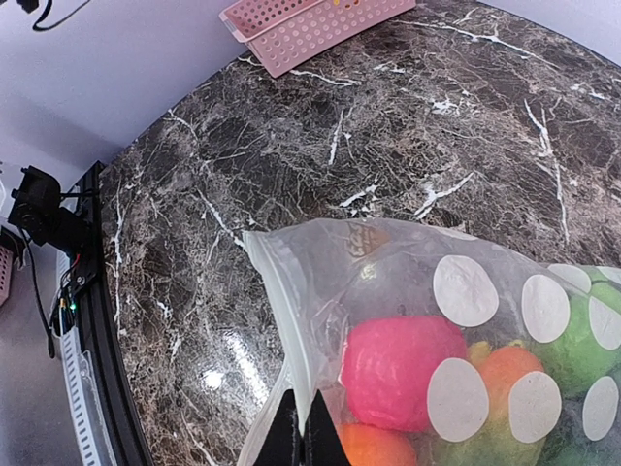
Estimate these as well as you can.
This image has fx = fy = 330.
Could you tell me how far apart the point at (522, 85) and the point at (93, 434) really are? 63.9cm
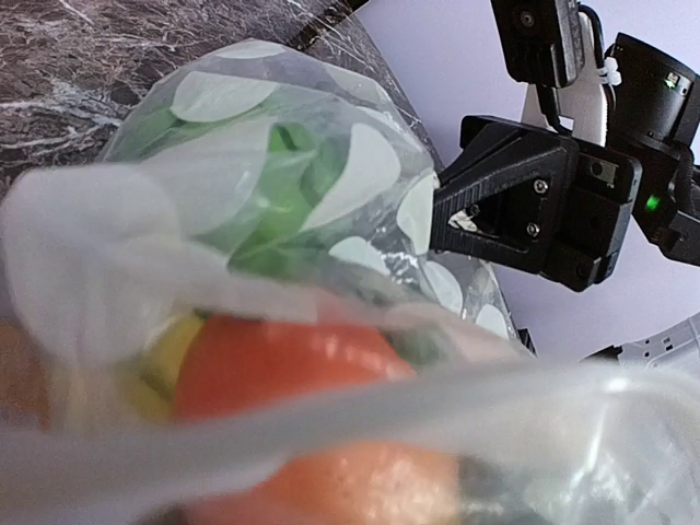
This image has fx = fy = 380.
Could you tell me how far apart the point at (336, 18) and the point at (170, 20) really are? 35.6cm
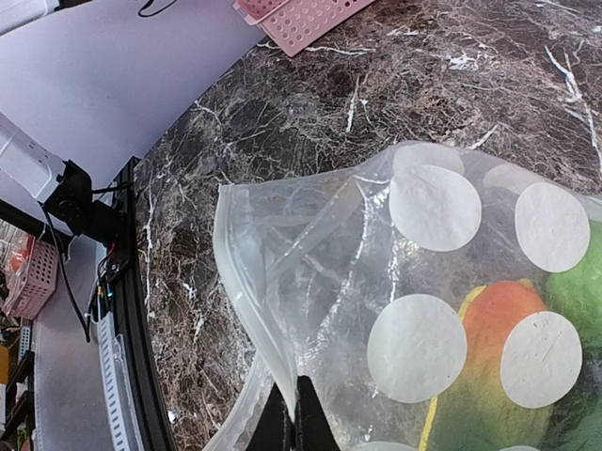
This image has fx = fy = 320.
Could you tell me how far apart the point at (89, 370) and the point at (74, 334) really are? 11.2cm
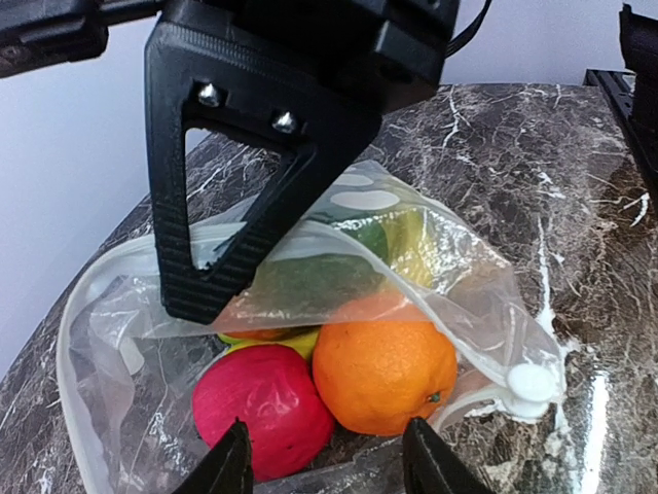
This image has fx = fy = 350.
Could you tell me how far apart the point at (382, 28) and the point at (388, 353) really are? 12.3cm
